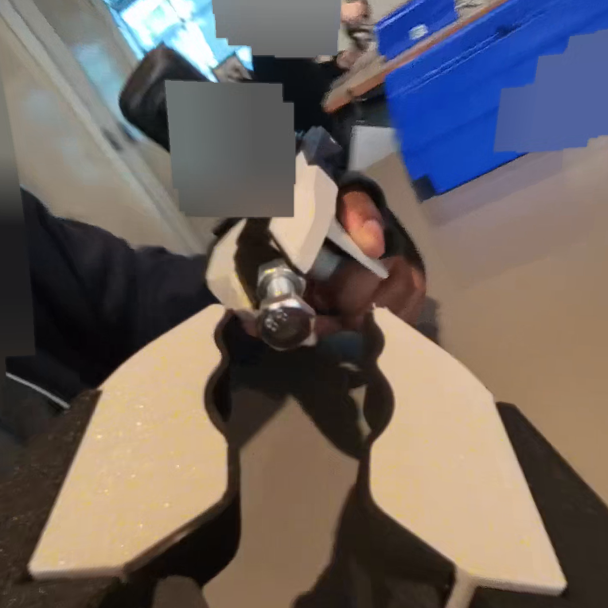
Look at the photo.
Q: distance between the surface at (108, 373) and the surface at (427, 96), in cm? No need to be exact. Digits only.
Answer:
39
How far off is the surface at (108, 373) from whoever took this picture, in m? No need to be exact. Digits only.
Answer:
0.44
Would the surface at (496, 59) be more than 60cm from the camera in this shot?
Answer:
no
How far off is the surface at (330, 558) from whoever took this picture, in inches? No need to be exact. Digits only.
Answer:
8
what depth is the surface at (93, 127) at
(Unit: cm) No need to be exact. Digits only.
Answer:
298
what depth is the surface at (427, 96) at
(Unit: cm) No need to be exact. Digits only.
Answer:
42
